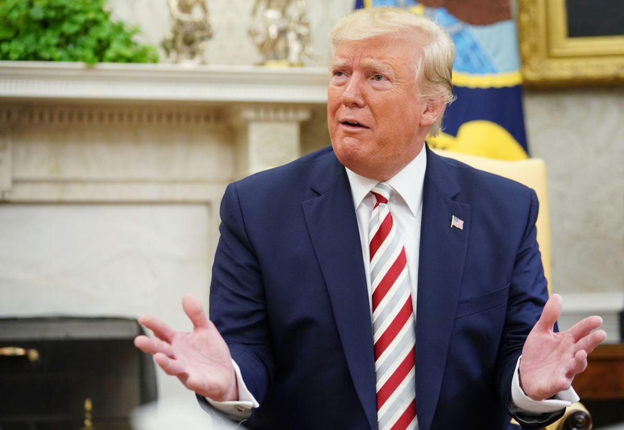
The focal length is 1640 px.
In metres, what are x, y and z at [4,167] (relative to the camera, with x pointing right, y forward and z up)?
(-1.34, 7.17, 0.21)

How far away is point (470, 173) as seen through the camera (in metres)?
4.08

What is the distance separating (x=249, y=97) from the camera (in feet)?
23.1

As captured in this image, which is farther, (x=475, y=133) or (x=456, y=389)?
(x=475, y=133)

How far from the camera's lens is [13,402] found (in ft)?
21.9

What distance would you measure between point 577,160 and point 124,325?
2349mm

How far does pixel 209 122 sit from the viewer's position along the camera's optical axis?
7.55 meters

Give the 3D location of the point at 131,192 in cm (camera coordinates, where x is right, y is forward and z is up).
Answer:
(-82, 742, 10)

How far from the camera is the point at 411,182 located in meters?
3.83

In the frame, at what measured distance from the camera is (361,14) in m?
3.73

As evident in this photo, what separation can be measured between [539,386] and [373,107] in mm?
839

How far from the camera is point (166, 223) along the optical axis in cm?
758

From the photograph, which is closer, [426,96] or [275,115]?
[426,96]

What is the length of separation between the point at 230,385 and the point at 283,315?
0.58 meters

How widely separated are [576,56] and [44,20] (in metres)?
2.46

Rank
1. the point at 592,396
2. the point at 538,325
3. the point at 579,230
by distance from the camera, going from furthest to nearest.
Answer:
the point at 579,230
the point at 592,396
the point at 538,325

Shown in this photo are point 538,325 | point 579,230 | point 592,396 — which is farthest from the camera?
point 579,230

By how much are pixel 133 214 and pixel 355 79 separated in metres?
3.95

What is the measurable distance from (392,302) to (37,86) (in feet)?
11.5

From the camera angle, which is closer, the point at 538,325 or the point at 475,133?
the point at 538,325

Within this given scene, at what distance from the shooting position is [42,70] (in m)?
6.70

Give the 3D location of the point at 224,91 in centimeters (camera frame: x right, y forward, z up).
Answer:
(-37, 701, 53)

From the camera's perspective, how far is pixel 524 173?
16.5 ft
